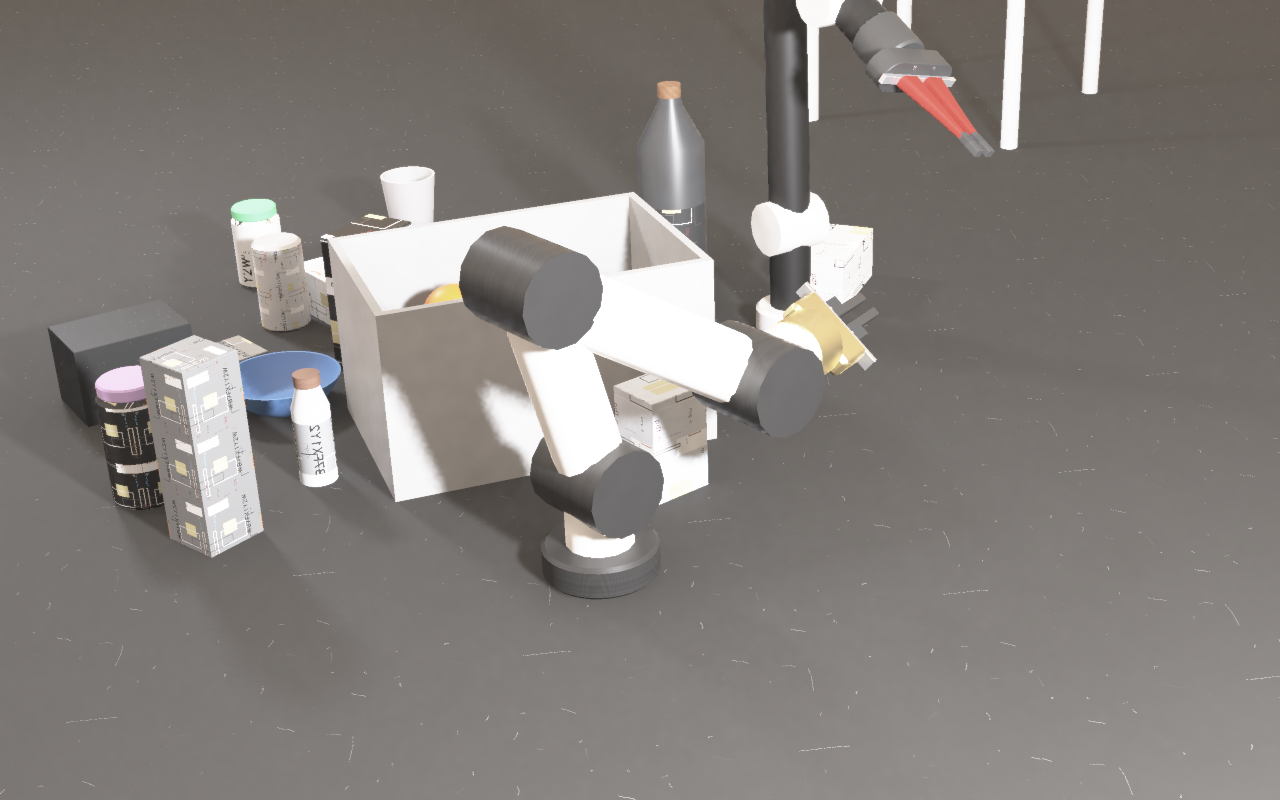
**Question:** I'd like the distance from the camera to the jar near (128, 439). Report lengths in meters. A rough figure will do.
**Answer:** Looks like 1.9 m.

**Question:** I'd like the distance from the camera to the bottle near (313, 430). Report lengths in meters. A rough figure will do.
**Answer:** Looks like 2.0 m.

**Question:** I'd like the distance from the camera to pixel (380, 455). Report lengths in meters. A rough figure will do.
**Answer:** Looks like 2.0 m.

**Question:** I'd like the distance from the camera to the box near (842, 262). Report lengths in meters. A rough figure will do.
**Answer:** Looks like 2.4 m.

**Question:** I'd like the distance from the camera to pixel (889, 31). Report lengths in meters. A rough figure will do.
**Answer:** Looks like 2.0 m.

